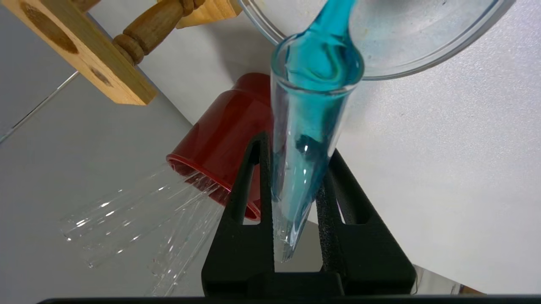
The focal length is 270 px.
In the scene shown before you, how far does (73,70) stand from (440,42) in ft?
1.094

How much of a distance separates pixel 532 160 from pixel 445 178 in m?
0.055

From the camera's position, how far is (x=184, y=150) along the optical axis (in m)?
0.178

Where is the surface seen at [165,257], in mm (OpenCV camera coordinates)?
(-160, 168, 422)

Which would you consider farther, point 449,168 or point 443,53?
point 449,168

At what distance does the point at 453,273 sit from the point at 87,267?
18.03 inches

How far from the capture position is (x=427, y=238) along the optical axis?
29.2 centimetres

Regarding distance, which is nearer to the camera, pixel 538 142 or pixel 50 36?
pixel 50 36

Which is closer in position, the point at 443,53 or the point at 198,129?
the point at 443,53

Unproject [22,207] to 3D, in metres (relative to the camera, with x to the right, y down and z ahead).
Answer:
(-0.256, 0.061, 0.281)

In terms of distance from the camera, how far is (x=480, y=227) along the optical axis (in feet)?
0.724

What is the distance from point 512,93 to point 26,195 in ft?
1.322

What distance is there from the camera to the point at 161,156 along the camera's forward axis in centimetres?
38.4

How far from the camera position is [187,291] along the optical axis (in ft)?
1.538

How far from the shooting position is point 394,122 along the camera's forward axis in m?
0.178

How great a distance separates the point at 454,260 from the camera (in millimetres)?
299

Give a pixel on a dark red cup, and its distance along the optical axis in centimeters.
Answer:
[223, 139], 17.7 centimeters

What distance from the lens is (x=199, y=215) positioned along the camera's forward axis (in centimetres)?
45.6
